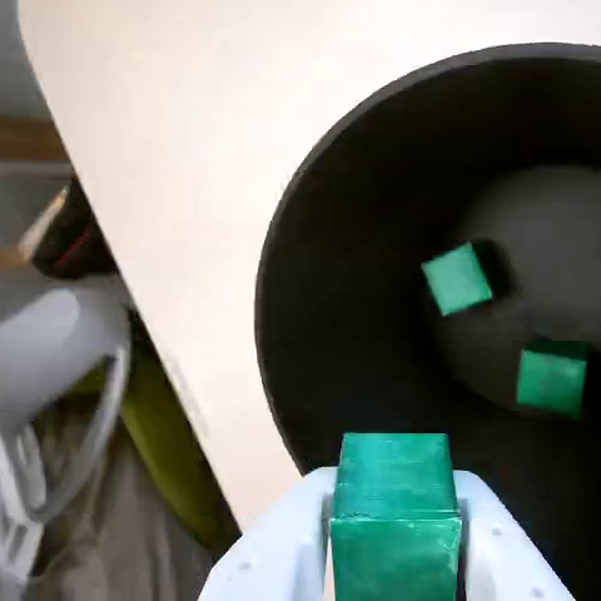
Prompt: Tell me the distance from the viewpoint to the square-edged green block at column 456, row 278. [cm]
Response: 18.5 centimeters

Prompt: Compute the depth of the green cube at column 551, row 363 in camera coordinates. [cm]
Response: 17.4 centimeters

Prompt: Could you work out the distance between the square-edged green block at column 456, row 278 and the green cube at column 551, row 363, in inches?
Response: 2.0 inches

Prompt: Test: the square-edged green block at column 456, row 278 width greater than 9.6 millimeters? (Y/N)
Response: Y

